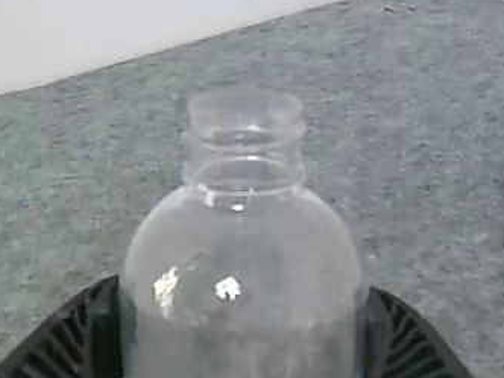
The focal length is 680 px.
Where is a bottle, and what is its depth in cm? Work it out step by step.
Position in the image: (243, 293)
Endpoints: (122, 306), (365, 306)
Span in the image = 365 - 122 = 243 px
True span ≈ 4.3 cm
Distance = focal length × true span / span in the image = 680 × 4.3 / 243 = 12.0 cm
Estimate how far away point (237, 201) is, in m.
0.120
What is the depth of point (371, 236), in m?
0.336
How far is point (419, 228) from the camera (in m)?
0.339
